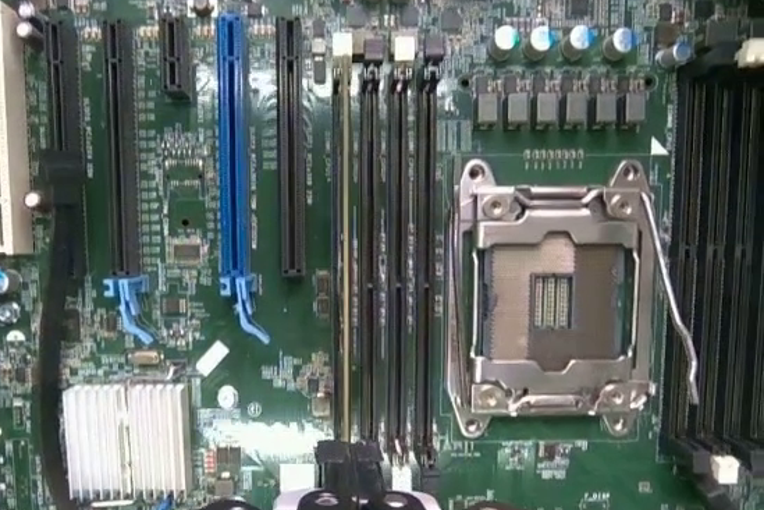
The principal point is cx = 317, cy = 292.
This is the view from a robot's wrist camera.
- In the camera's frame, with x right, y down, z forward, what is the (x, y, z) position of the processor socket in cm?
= [8.6, -0.7, 20.0]
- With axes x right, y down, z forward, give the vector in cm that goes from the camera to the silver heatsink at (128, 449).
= [-7.0, 5.8, 20.3]
